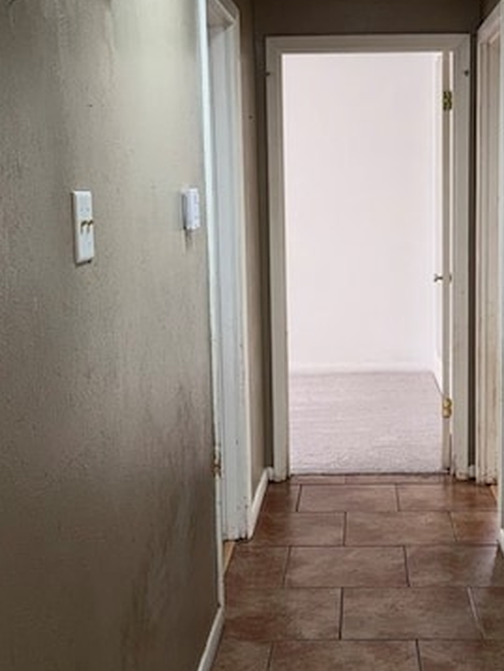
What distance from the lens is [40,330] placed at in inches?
62.4

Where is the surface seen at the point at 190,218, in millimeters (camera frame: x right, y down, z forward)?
(-164, -318, 2915)

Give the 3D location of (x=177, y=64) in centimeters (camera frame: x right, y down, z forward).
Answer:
(-19, -70, 280)

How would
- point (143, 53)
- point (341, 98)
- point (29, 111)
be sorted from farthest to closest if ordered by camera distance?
point (341, 98)
point (143, 53)
point (29, 111)

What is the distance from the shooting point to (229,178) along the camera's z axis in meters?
4.07

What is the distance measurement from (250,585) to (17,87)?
2.62 meters

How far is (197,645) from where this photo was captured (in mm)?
2981

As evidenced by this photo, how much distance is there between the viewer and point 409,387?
7163 millimetres

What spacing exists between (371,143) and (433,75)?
2.15ft

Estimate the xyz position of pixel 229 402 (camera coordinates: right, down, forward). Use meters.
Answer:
(-0.08, 0.26, 4.18)

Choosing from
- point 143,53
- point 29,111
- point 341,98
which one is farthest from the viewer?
point 341,98

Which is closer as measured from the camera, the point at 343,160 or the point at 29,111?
the point at 29,111

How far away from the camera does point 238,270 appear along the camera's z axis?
13.5ft

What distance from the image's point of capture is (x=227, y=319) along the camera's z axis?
4039mm

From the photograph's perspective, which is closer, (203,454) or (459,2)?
(203,454)

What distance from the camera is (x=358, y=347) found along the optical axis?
25.6 feet

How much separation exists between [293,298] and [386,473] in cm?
289

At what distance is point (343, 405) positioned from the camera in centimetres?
669

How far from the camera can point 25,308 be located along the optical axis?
152 centimetres

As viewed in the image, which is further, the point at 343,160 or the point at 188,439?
the point at 343,160

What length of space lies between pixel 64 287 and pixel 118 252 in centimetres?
39

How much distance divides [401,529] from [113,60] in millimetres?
2725

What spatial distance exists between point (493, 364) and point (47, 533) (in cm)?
340
